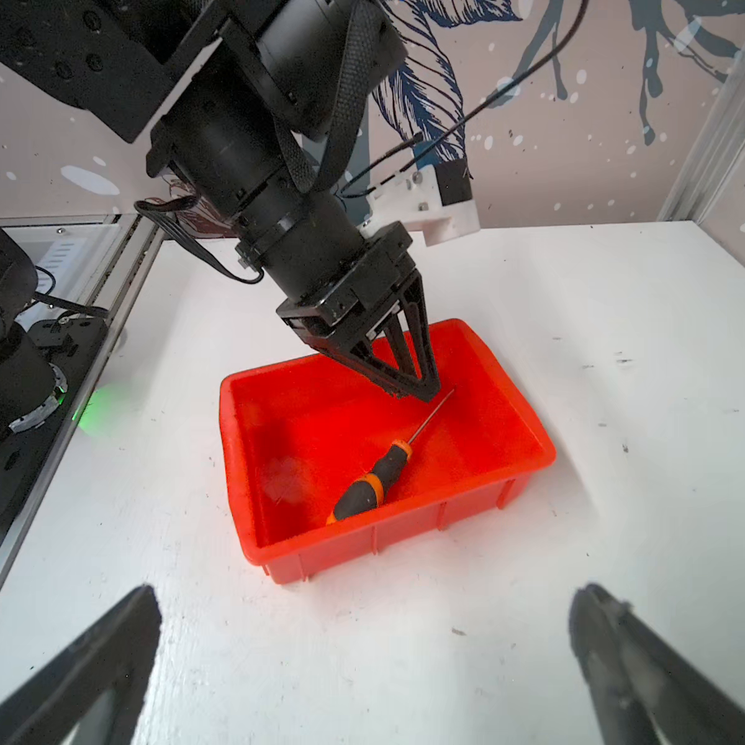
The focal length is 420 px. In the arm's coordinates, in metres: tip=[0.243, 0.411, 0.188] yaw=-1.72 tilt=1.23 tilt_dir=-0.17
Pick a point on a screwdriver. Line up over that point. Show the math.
Screwdriver: pixel (364, 483)
Where the gripper would land: (349, 714)
Gap right in the image ≈ 0.007 m
Gap up in the image ≈ 0.111 m
Image right, in the arm's axes = (cos(yaw), sin(yaw)) = (cos(-1.72), sin(-1.72)) = (-0.149, -0.989)
Image up, in the arm's axes = (-sin(yaw), cos(yaw)) = (0.989, -0.149)
Move = gap right × image right + gap up × image up = 0.007 × (-0.149, -0.989) + 0.111 × (0.989, -0.149) = (0.109, -0.023) m
Goal = tip + move = (0.243, 0.411) + (0.109, -0.023) = (0.352, 0.388) m
Length of the move = √(0.109² + (-0.023)²) = 0.111 m
Lined up to begin with (within 0.02 m)? 0.111 ≥ 0.02, so no
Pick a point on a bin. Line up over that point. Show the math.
Bin: pixel (418, 522)
Where the gripper would land: (349, 714)
Gap right in the image ≈ 0.040 m
Gap up in the image ≈ 0.085 m
Image right, in the arm's axes = (cos(yaw), sin(yaw)) = (cos(-1.72), sin(-1.72)) = (-0.149, -0.989)
Image up, in the arm's axes = (-sin(yaw), cos(yaw)) = (0.989, -0.149)
Move = gap right × image right + gap up × image up = 0.040 × (-0.149, -0.989) + 0.085 × (0.989, -0.149) = (0.078, -0.052) m
Goal = tip + move = (0.243, 0.411) + (0.078, -0.052) = (0.321, 0.359) m
Length of the move = √(0.078² + (-0.052)²) = 0.094 m
Lined up to begin with (within 0.02 m)? 0.094 ≥ 0.02, so no
